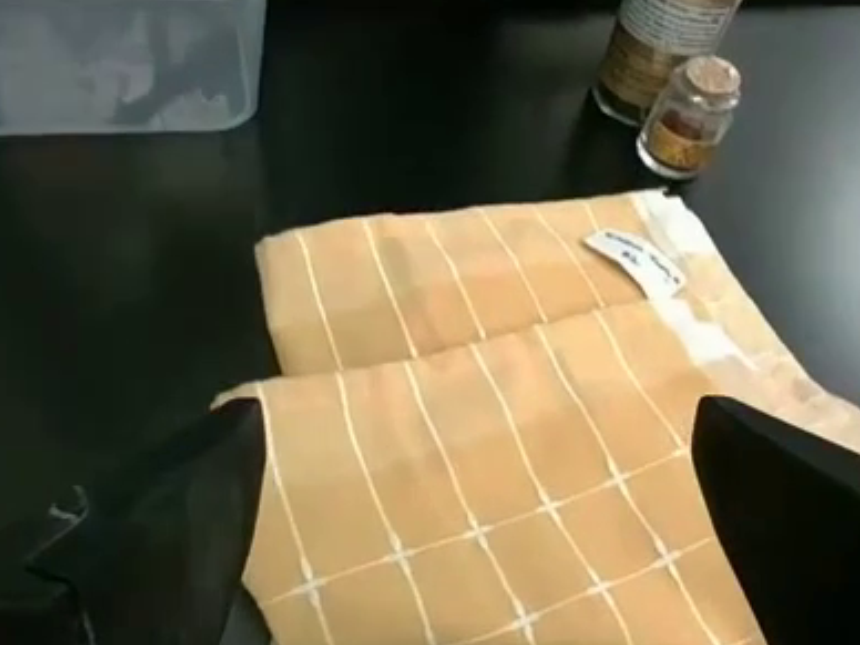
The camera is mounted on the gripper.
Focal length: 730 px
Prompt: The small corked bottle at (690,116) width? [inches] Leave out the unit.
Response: 1.5

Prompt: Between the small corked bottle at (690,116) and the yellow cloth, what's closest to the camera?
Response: yellow cloth

